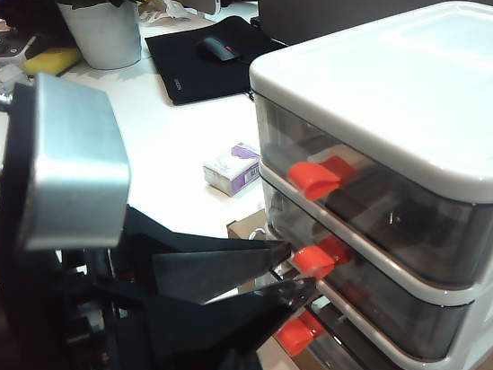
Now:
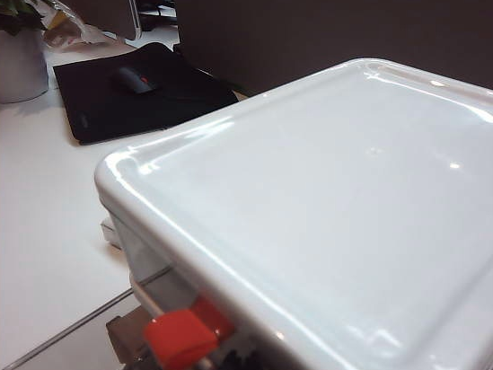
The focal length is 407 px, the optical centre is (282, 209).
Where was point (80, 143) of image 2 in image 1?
[174, 104]
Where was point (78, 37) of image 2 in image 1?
[164, 12]
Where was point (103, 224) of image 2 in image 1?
[204, 165]
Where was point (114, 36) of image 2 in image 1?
[194, 11]
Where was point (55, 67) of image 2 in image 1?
[146, 39]
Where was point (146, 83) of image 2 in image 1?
[230, 51]
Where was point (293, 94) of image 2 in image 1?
[406, 22]
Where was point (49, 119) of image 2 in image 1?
[145, 84]
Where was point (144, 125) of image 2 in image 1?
[229, 88]
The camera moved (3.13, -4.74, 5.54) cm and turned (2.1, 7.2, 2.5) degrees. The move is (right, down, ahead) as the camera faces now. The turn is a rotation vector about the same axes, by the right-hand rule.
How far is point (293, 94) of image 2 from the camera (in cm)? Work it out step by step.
Match in image 1: (406, 22)
Lens distortion: small
Without the rotation = (406, 22) rotated by (-2.1, -7.2, -2.5) degrees = (343, 41)
Parallax in y = 41 − 94 = -53 px
Pixels from centre = 41 − 209 = -168 px
Depth = (focal length × move down − pixels from centre × move ahead) ÷ parallax = (407 × (-4.74) − (-168) × 5.54) ÷ (-53) = (-1929.18 − (-930.72)) ÷ (-53) = -998.46 ÷ (-53) = 18.8 cm
